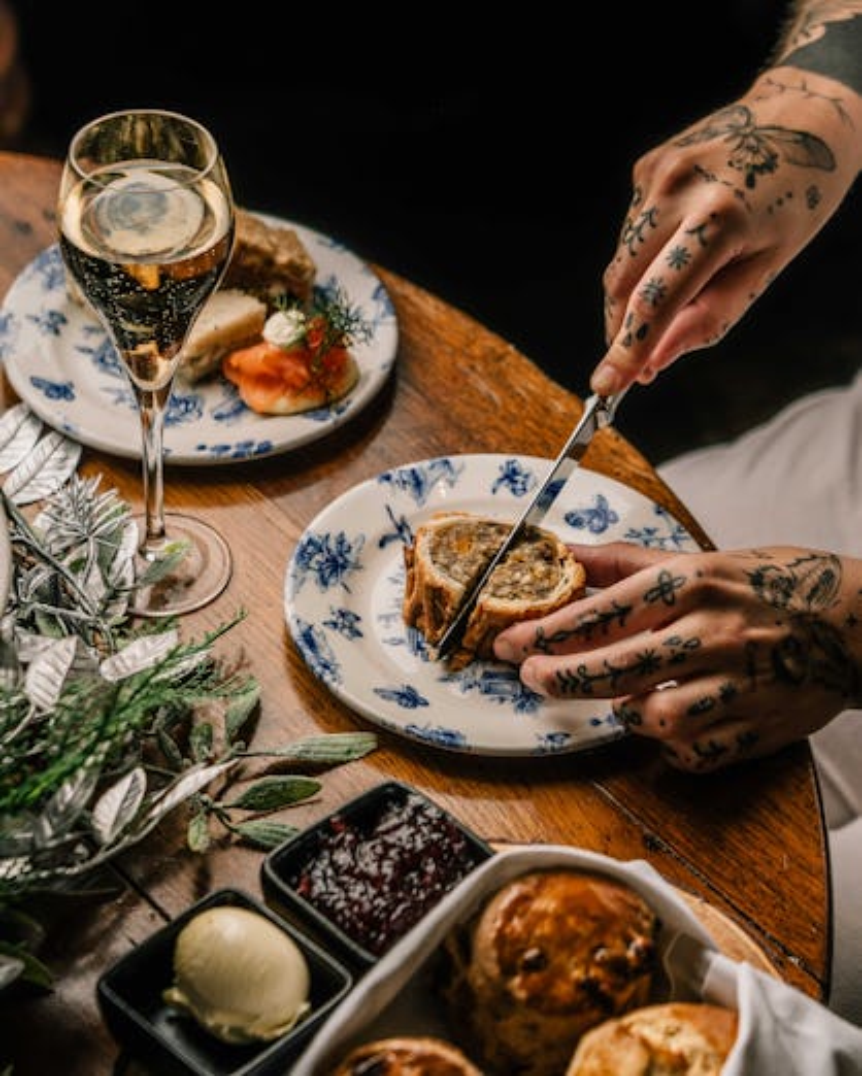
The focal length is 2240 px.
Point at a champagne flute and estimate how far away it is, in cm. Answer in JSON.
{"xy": [153, 299], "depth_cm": 93.6}
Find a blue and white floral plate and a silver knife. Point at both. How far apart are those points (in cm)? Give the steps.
Blue and white floral plate: at (396, 656), depth ≈ 102.6 cm
Silver knife: at (535, 508), depth ≈ 106.5 cm
Offset across the image ≈ 9.5 cm
Depth offset = 106.5 - 102.6 = 3.9 cm
Total distance = √(offset across the image² + depth offset²) = √(9.5² + 3.9²) = 10.3 cm
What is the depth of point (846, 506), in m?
1.24
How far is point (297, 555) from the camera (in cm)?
104.6
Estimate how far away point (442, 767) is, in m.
0.97
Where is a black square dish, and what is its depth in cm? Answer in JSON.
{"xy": [184, 1031], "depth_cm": 82.7}
